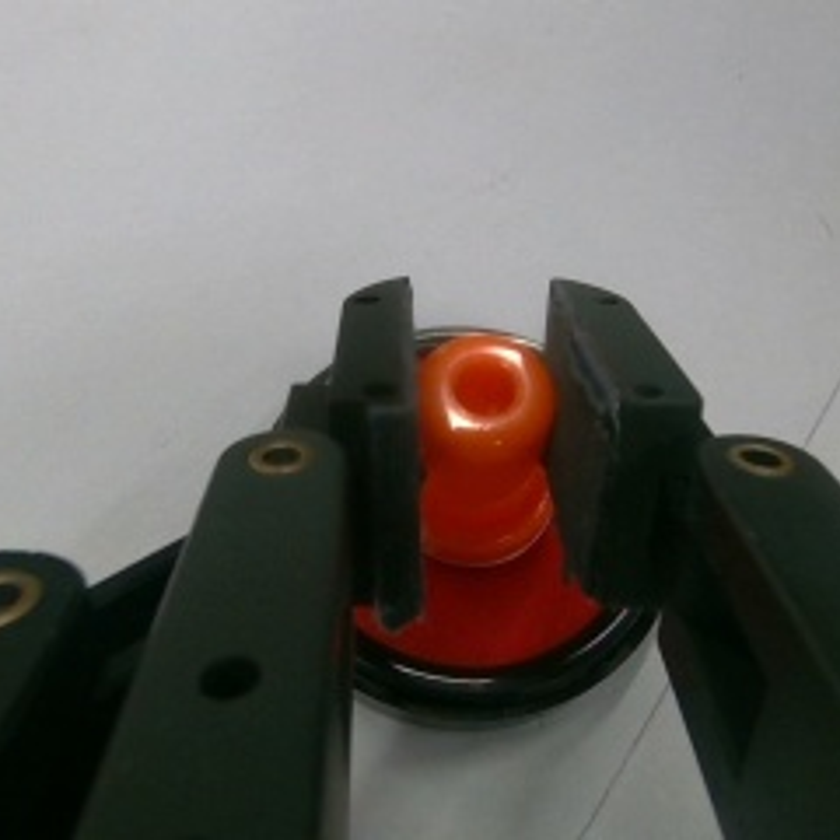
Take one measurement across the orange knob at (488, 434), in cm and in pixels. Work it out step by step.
Physical size ≈ 3.2 cm
Edges: (488, 337), (488, 565)
Size in the image = 565 − 337 = 228 px
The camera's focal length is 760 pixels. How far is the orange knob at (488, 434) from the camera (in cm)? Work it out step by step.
Depth = focal length × physical size ÷ size in the image = 760 × 3.2 ÷ 228 = 10.7 cm
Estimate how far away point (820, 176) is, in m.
0.185
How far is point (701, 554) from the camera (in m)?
0.073
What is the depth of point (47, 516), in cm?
12.9
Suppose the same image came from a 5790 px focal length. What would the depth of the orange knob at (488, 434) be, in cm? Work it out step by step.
Depth = focal length × physical size ÷ size in the image = 5790 × 3.2 ÷ 228 = 81.3 cm
